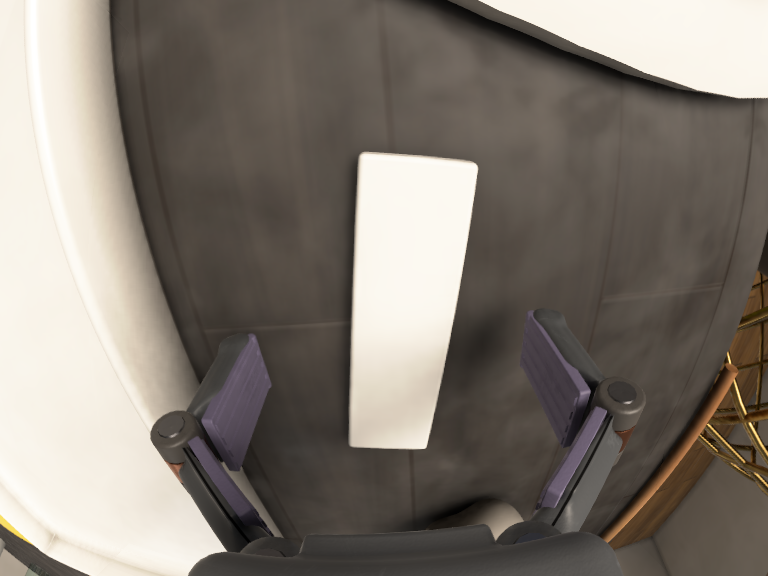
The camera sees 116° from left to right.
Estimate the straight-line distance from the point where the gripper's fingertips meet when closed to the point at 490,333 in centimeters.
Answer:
4.9

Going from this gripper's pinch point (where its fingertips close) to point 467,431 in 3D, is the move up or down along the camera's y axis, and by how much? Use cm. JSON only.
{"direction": "down", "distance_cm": 5.3}

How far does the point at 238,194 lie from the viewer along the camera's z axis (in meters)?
0.129

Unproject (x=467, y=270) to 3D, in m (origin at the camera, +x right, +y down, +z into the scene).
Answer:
(0.032, -0.007, 0.144)

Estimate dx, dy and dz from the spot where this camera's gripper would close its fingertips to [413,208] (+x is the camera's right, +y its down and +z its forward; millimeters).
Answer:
(7, -49, -10)

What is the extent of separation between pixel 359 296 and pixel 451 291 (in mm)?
34

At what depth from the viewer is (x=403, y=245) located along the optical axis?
0.428 feet

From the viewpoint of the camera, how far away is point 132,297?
4.71 inches

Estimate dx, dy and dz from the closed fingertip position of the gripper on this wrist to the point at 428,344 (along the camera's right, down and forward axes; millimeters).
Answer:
(15, 0, 15)

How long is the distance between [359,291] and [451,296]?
34 millimetres

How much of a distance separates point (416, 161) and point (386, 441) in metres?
0.132

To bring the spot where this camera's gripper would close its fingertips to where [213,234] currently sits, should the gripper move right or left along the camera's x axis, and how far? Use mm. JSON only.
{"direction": "left", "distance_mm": 69}

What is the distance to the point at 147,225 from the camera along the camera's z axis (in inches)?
5.21

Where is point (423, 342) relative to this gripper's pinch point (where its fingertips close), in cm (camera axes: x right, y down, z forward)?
(1.3, -0.1, 1.5)

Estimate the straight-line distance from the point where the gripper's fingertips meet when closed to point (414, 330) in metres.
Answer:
0.016

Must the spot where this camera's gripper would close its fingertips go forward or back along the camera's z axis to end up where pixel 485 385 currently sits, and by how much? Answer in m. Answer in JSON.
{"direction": "forward", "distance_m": 0.037}

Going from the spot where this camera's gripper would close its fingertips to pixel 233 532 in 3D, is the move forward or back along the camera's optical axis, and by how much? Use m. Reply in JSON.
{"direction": "back", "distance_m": 0.068}

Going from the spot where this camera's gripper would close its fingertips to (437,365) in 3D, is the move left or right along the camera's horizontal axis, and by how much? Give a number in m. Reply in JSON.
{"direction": "right", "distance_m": 0.019}

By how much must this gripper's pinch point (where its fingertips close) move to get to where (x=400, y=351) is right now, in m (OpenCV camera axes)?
(0.004, 0.003, 0.017)

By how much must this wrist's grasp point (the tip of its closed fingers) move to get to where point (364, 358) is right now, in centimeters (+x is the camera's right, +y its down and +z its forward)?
(-1.1, 0.6, 1.8)
